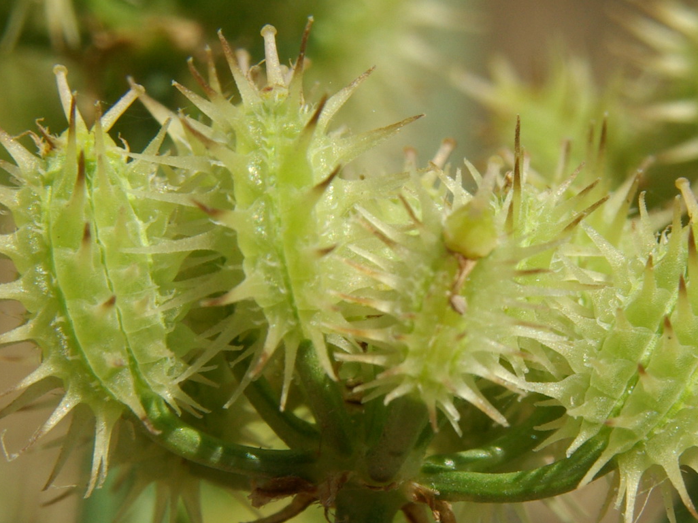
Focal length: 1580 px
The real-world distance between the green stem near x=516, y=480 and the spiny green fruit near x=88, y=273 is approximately 1.2 cm.
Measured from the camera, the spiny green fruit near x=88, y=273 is 3.9 cm away.
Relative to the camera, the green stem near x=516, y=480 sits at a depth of 4.0 cm.
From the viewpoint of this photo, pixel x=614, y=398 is 3.9 cm away.
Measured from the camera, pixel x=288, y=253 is 3.9 cm away.
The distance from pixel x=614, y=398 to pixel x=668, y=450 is 0.2 cm.
